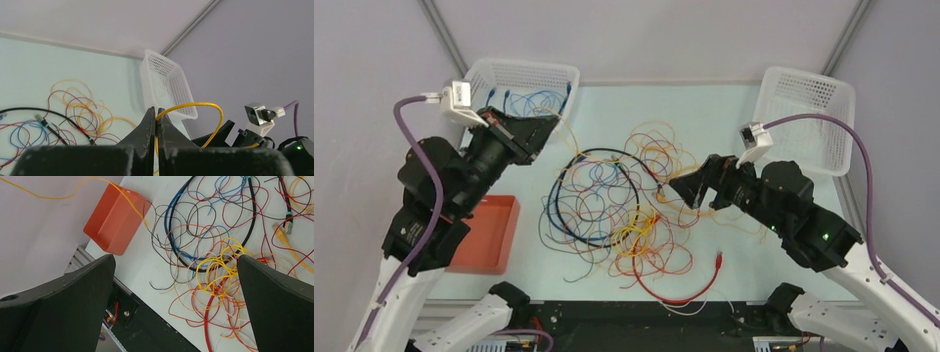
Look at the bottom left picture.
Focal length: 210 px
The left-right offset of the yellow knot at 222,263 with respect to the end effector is 9.2 cm right.
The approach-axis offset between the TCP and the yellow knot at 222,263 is 14.7 cm.
